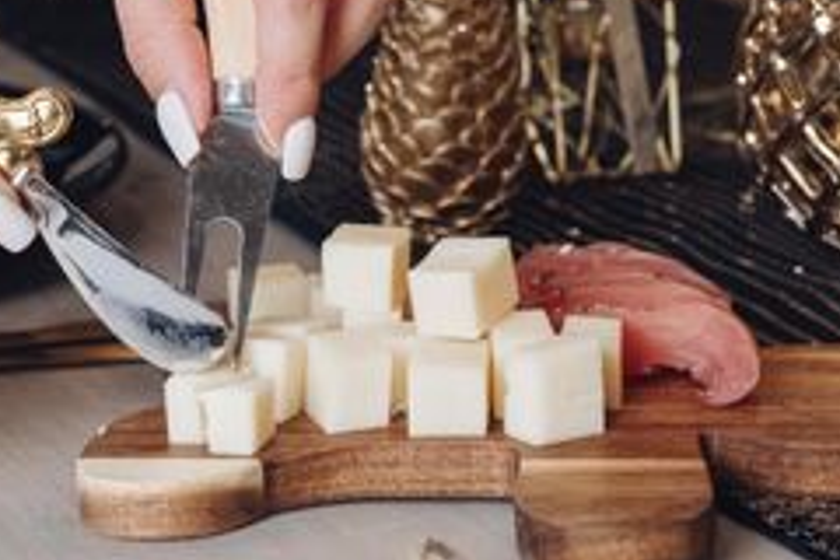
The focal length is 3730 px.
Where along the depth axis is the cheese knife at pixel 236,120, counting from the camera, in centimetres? 106.5 centimetres
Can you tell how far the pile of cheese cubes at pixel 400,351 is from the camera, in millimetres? 1014 millimetres
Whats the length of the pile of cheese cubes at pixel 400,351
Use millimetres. 122 millimetres
